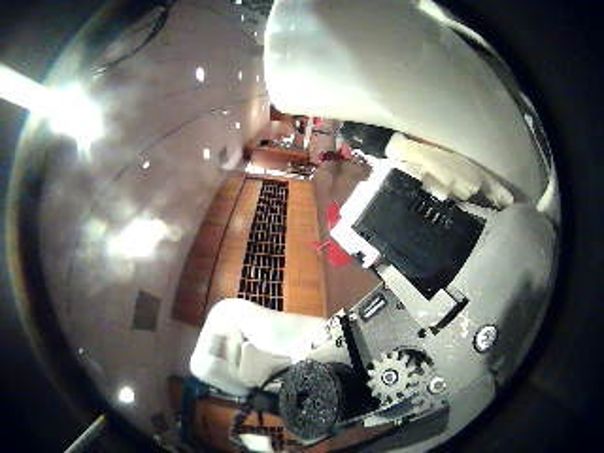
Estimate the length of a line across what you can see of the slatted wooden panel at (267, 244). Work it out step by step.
Physical size ≈ 80.2 cm
Endpoints: (248, 243), (284, 245)
Size in the image = √((284 − 248)² + (245 − 243)²) = 36 px
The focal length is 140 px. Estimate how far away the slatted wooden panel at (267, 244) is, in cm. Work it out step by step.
Distance = focal length × physical size ÷ size in the image = 140 × 80.2 ÷ 36 = 311.9 cm
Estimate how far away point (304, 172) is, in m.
4.70
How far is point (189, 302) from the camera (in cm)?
196.3
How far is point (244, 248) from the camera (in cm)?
293.1
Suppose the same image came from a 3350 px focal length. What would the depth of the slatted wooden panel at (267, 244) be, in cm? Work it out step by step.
Distance = focal length × physical size ÷ size in the image = 3350 × 80.2 ÷ 36 = 7463.1 cm
